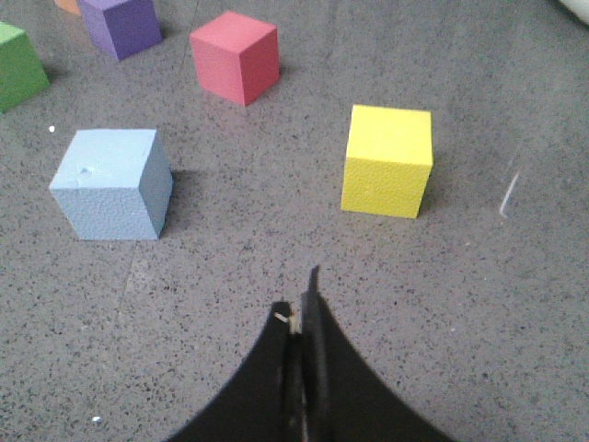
> Would taping a card over the left half of the image leave the block near (111,184) mostly uncovered?
no
> Pulling a string tight with the block near (111,184) as the anchor and the yellow cube near (389,156) as the far end, which way does it stretch in the image, right or left?
right
> Scanning this image right to left, as in Arabic, would you reach the yellow cube near (389,156) after or before the centre?
before
